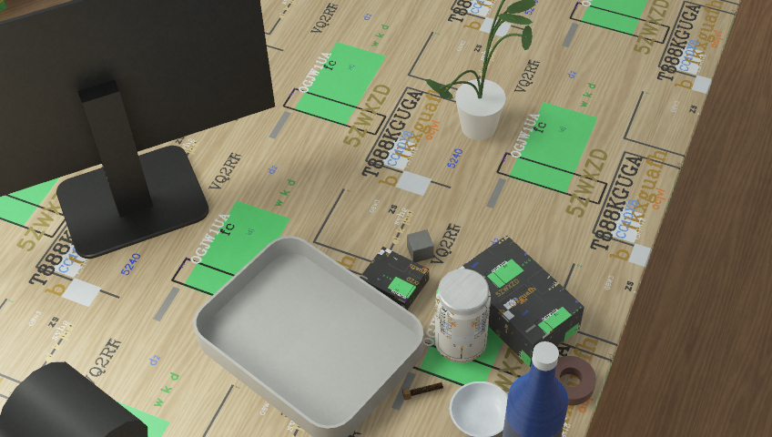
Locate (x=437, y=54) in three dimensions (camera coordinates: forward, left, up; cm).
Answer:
(210.5, -9.2, 29.4)

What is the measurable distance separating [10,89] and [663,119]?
105.8cm

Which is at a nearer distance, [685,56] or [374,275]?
[374,275]

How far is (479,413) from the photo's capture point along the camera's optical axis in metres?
1.67

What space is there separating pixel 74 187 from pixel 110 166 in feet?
0.55

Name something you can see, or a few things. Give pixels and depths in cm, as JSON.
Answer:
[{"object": "cube", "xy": [420, 246], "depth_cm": 181.2}]

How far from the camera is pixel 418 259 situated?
1.83 m

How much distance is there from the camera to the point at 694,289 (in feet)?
8.71

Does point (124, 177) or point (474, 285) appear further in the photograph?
point (124, 177)

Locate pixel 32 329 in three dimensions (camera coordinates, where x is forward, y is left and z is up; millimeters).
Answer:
(1776, 533, -167)

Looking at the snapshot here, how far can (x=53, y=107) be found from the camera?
5.550 ft

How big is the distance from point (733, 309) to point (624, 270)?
906mm

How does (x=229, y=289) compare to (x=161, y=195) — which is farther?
(x=161, y=195)

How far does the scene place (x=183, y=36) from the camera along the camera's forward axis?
169.1cm

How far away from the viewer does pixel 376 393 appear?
65.18 inches

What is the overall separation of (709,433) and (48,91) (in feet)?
4.98

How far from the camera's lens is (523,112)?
2.02m

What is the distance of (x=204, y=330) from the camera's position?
5.790 ft
